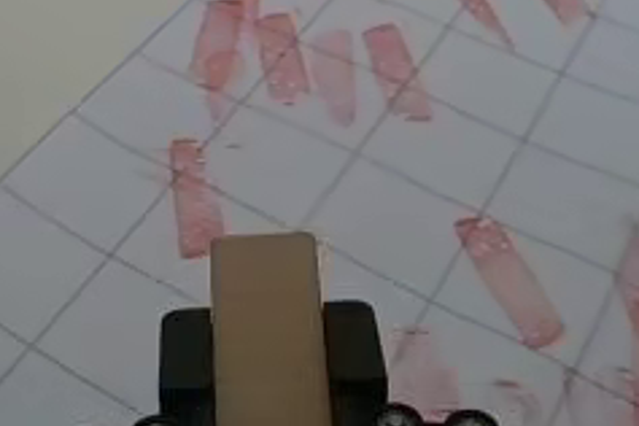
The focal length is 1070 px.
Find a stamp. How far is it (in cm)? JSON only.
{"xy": [268, 349], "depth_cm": 16.0}
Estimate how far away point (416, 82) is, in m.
0.326
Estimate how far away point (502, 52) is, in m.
0.335
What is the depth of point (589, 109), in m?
0.320
